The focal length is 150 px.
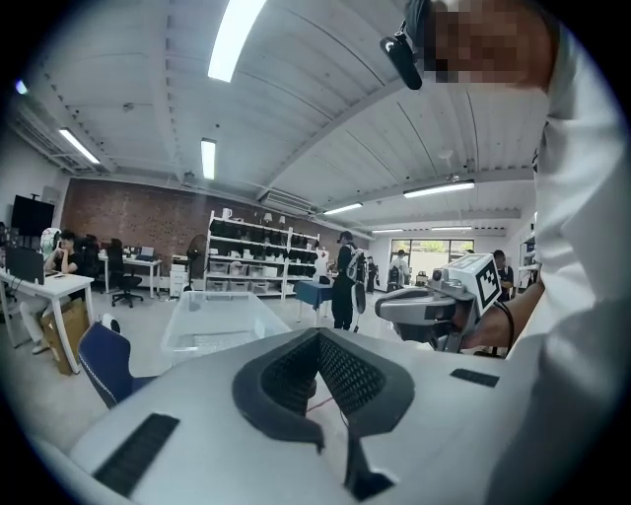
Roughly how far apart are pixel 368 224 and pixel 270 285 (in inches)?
152.23

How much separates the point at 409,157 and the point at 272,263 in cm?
375.4

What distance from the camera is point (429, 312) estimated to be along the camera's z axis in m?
0.154

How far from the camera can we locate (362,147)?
1845 mm

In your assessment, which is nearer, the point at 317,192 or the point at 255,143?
the point at 255,143

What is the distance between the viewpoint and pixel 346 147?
1.912m

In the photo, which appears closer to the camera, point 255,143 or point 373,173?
point 255,143

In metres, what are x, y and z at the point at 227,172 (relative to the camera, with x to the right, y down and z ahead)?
(-1.920, -1.800, 2.790)

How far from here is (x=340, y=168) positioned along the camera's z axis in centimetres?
246.7

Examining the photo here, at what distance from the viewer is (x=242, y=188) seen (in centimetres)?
355.0

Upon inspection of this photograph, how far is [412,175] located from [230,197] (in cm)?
419.0

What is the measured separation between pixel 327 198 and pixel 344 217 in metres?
1.442

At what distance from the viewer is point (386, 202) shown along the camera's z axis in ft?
11.744

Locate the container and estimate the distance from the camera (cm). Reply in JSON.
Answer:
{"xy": [215, 323], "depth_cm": 80.7}

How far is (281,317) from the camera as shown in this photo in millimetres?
2799

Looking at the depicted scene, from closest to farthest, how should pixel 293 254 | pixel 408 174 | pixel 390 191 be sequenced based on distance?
1. pixel 408 174
2. pixel 390 191
3. pixel 293 254

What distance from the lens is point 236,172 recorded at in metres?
2.810

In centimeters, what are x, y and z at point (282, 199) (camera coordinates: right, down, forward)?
(-80.5, -136.6, 362.9)
